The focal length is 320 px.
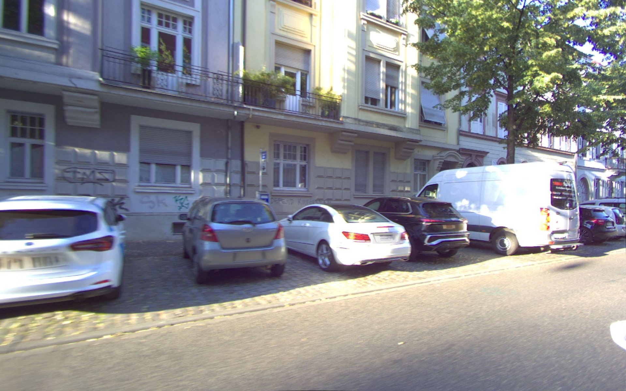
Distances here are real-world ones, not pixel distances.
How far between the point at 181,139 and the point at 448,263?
9.16 meters

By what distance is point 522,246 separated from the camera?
35.1 feet

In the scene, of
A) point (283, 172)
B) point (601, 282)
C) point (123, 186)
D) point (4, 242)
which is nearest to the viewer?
point (4, 242)

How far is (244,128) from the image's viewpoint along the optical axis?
11965 millimetres

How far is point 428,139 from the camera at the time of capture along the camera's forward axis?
16778 mm

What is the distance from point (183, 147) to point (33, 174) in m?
4.12

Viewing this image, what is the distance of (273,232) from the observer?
582 centimetres

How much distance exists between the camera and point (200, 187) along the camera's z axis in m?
11.1

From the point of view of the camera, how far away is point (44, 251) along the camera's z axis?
12.1 feet

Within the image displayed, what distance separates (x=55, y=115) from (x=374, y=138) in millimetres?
11862

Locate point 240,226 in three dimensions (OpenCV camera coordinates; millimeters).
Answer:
(-1307, 490, 5625)

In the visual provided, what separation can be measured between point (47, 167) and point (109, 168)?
1472 millimetres

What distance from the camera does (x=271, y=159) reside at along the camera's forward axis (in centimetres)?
1250

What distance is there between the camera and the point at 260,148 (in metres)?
12.3

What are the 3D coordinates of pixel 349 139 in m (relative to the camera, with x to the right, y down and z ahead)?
(1.44, -2.38, 13.70)

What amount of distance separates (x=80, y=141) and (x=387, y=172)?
39.7 feet

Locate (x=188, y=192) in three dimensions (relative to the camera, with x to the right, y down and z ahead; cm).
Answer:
(-433, -18, 1099)

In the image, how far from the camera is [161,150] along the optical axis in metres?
10.7

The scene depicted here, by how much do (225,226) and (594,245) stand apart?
12.9m

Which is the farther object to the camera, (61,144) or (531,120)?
(531,120)

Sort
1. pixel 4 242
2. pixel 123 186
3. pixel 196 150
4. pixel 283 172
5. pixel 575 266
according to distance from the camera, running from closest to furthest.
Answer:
pixel 4 242 < pixel 575 266 < pixel 123 186 < pixel 196 150 < pixel 283 172

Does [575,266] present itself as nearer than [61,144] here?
Yes

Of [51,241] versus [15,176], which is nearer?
[51,241]
